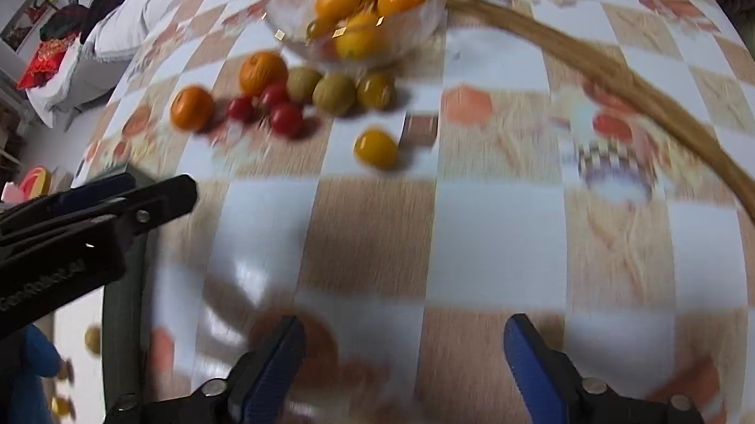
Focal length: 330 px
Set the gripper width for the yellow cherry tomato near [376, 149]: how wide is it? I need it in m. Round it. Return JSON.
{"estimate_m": 0.02}
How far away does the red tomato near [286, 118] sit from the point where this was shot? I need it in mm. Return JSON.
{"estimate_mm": 181}
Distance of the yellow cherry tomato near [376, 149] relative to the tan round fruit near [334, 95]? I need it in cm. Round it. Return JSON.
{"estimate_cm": 5}
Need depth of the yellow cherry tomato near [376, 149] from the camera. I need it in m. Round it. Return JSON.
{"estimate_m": 0.16}
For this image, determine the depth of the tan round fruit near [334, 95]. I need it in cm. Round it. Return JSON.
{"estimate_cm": 18}
